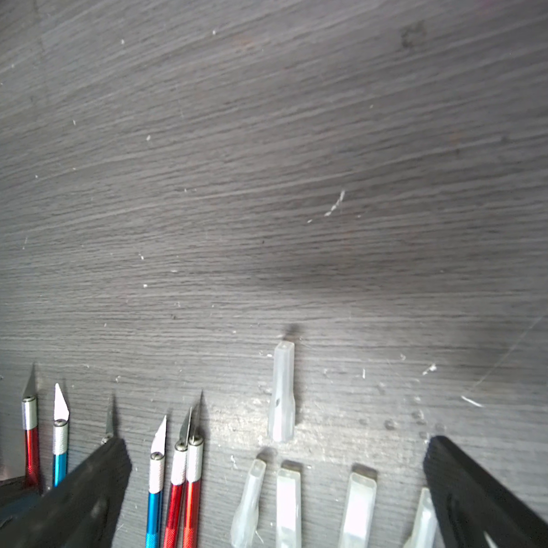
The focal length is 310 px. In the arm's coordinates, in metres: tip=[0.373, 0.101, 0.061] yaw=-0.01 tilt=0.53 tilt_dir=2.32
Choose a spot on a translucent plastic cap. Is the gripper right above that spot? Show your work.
Translucent plastic cap: at (281, 415)
Going straight down, the gripper lands at: (326, 386)
Error right in the picture ~ -0.018 m
Error up in the picture ~ -0.012 m
Picture right, in the arm's axes = (cos(yaw), sin(yaw)) = (cos(-0.01), sin(-0.01)) = (1.000, -0.010)
Picture up, in the arm's axes = (-sin(yaw), cos(yaw)) = (0.010, 1.000)
Move = error right * picture right + error up * picture up = -0.018 * (1.000, -0.010) + (-0.012) * (0.010, 1.000) = (-0.018, -0.012) m
Target = tip + move = (0.373, 0.101) + (-0.018, -0.012) = (0.355, 0.089) m
Distance to move = sqrt((-0.018)**2 + (-0.012)**2) = 0.022 m
Lined up (within 0.02 m)? 0.022 >= 0.02, so no
